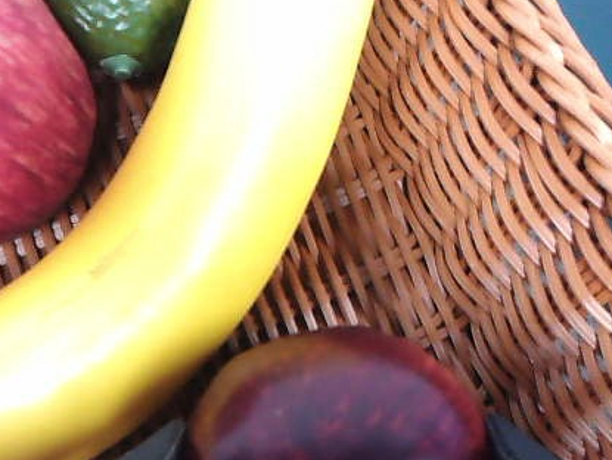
Input: If you measured from the camera, would pixel [353, 159] or pixel [15, 19] be closer?
Output: Pixel [15, 19]
Input: depth of pixel [244, 165]
Output: 0.141 m
Input: Is pixel [289, 40] less than 0.3 m out from the lens? Yes or no?
Output: Yes
Input: camera distance: pixel [24, 409] less than pixel [339, 114]? Yes or no?
Output: Yes
Input: Please estimate how far pixel [24, 409] lies from pixel [15, 19].
Output: 0.078 m
Input: Camera-to-pixel [84, 67] range?
Output: 0.165 m
Input: Taking depth into account, what's the distance between pixel [244, 165] and pixel [84, 67]?
Output: 0.052 m
